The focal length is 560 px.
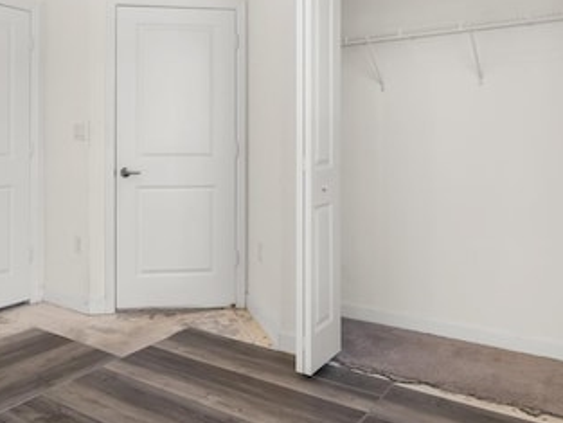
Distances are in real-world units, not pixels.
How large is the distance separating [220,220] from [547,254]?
193 cm

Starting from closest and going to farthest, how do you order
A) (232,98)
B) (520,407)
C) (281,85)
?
1. (520,407)
2. (281,85)
3. (232,98)

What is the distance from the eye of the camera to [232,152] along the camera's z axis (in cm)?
389

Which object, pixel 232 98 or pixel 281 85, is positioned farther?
pixel 232 98

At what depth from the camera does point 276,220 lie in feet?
11.3

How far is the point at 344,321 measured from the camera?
151 inches

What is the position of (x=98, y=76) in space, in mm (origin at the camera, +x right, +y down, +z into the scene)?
(-1251, -919, 3592)

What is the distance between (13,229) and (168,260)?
1106 mm

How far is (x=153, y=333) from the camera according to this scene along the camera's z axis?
3.43 meters

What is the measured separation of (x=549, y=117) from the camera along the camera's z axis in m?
3.28

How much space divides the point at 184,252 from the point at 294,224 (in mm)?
1008

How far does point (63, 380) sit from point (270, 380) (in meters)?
1.02

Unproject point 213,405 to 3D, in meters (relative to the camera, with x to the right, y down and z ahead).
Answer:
(-0.32, 0.85, 2.55)

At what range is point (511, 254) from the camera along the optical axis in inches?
137

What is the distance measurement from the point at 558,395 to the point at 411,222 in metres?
1.18

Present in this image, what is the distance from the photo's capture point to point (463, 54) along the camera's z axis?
3.43m

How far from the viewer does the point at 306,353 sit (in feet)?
9.41

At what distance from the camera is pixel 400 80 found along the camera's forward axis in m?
3.60

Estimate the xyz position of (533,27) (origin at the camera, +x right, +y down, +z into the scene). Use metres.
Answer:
(1.33, -1.01, 3.25)

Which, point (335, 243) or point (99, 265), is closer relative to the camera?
point (335, 243)

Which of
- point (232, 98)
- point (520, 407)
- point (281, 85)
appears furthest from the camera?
point (232, 98)

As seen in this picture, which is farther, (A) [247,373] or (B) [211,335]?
(B) [211,335]

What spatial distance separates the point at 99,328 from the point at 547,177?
2723 millimetres
